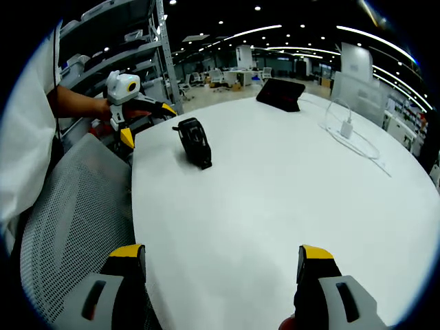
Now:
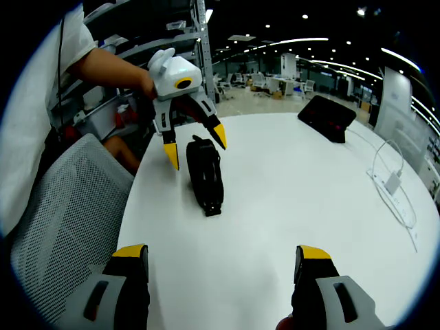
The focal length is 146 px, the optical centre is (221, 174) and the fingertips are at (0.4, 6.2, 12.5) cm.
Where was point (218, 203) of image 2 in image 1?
[208, 159]
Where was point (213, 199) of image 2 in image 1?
[204, 158]
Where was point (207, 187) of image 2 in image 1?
[198, 150]
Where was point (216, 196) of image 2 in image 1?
[206, 155]
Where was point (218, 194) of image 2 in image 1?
[207, 154]
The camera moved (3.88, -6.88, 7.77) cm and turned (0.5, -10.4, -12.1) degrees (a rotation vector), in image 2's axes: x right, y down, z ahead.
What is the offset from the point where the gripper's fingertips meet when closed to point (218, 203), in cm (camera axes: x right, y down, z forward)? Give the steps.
In image 1: (208, 159)
Lens distortion: small
Without the rotation = (208, 159) rotated by (-0.5, 10.4, 12.1) degrees = (238, 161)
Shift in y = 161 - 203 = -42 px
Pixels from centre = 161 - 174 = -13 px
Depth = (focal length * move down - pixels from centre * move ahead) / shift = (146 * (-6.88) - (-13) * 7.77) / (-42) = (-1004.48 - (-101.01)) / (-42) = -903.47 / (-42) = 21.5 cm
Right of the camera ≈ -0.6 cm
Down from the camera ≈ 4.3 cm
Offset = (right, down, depth) - fingertips = (-0.6, 4.3, 21.5) - (0.4, 6.2, 12.5) = (-1.0, -1.9, 9.0) cm
Is that point where the fingertips would close? no
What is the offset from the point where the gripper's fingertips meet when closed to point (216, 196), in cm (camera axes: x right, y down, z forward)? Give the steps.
In image 1: (206, 155)
Lens distortion: small
Without the rotation = (206, 155) rotated by (-0.5, 10.4, 12.1) degrees = (237, 156)
Shift in y = 156 - 196 = -40 px
Pixels from centre = 156 - 174 = -18 px
Depth = (focal length * move down - pixels from centre * move ahead) / shift = (146 * (-6.88) - (-18) * 7.77) / (-40) = (-1004.48 - (-139.86)) / (-40) = -864.62 / (-40) = 21.6 cm
Right of the camera ≈ -0.9 cm
Down from the camera ≈ 3.2 cm
Offset = (right, down, depth) - fingertips = (-0.9, 3.2, 21.6) - (0.4, 6.2, 12.5) = (-1.3, -3.0, 9.1) cm
Is that point where the fingertips would close? no
